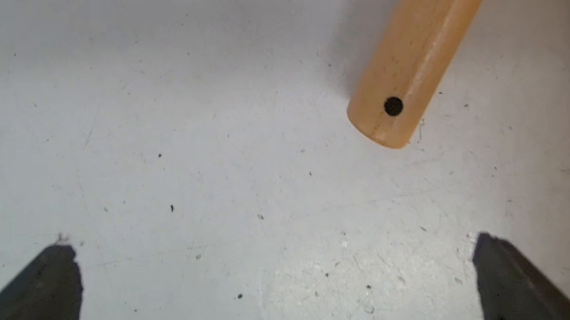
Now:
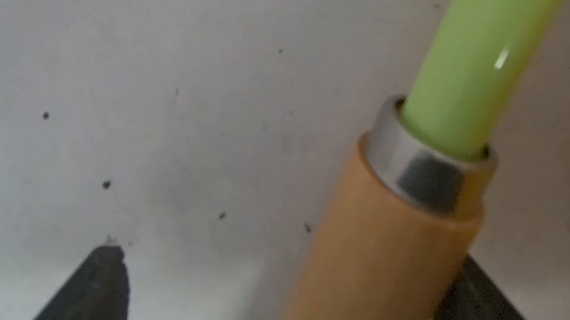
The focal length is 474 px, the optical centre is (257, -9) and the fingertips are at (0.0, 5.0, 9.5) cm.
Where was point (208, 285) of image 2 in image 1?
[339, 7]
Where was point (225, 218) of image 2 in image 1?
out of view
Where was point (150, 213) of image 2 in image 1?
out of view
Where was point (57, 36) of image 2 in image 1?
out of view
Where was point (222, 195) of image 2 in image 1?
out of view
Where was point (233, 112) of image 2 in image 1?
out of view
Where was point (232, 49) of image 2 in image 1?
out of view
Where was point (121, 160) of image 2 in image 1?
out of view
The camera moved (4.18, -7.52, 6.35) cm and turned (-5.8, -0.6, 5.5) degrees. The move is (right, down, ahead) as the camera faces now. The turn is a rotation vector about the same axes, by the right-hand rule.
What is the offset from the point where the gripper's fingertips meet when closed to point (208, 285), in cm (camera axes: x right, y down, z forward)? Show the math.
Same point in image 1: (339, 7)
Lens distortion: small
Without the rotation = (339, 7) rotated by (5.8, 0.6, -5.5) degrees = (343, -49)
Shift in y = -49 − 285 = -334 px
Pixels from centre = -49 − (-9) = -40 px
Depth = (focal length × move down − pixels from centre × move ahead) ÷ shift = (474 × (-7.52) − (-40) × 6.35) ÷ (-334) = (-3564.48 − (-254)) ÷ (-334) = -3310.48 ÷ (-334) = 9.9 cm
Right of the camera ≈ -1.0 cm
Down from the camera ≈ 5.8 cm
Offset = (right, down, depth) − fingertips = (-1.0, 5.8, 9.9) − (0.0, 5.0, 9.5) = (-1.0, 0.8, 0.4) cm
Between the fingers? yes
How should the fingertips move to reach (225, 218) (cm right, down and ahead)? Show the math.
Same point in image 1: out of view, so can't triangulate
Depth ≈ 10.2 cm
Right of the camera ≈ -0.7 cm
Down from the camera ≈ 4.6 cm
Offset = (right, down, depth) − fingertips = (-0.7, 4.6, 10.2) − (0.0, 5.0, 9.5) = (-0.7, -0.4, 0.7) cm
Between the fingers? maybe
